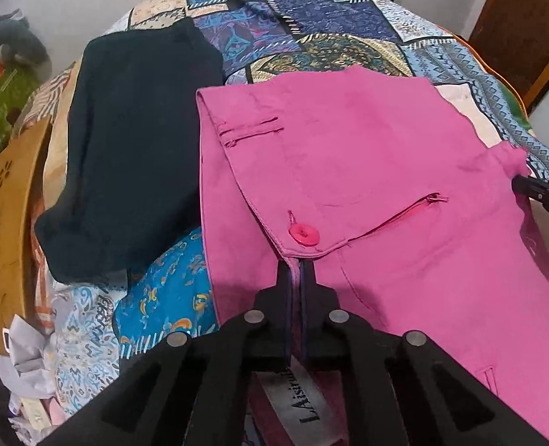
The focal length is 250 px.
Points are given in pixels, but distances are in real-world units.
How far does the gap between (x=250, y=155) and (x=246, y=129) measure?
0.025m

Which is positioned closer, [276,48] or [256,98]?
[256,98]

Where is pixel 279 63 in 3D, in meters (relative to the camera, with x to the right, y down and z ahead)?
(0.003, -0.180, 0.241)

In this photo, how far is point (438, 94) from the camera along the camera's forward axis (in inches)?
9.98

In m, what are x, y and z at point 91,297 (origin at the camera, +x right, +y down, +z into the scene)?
(-0.207, 0.087, 0.214)

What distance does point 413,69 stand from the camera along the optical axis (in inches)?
10.86

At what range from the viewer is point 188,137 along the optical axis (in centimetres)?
18.9

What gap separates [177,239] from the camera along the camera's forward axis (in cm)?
19.4

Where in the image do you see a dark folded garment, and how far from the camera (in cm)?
(132,147), 20.4 cm

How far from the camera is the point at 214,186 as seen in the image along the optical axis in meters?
0.149

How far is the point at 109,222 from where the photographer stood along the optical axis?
19.3 centimetres

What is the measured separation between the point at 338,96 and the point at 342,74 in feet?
0.140

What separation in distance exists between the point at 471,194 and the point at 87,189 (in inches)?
14.14

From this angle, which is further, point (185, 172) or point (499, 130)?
point (499, 130)

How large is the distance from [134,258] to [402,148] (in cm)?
25.2

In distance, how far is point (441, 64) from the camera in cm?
28.9

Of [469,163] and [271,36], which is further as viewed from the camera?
[271,36]

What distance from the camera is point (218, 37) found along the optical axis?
358mm
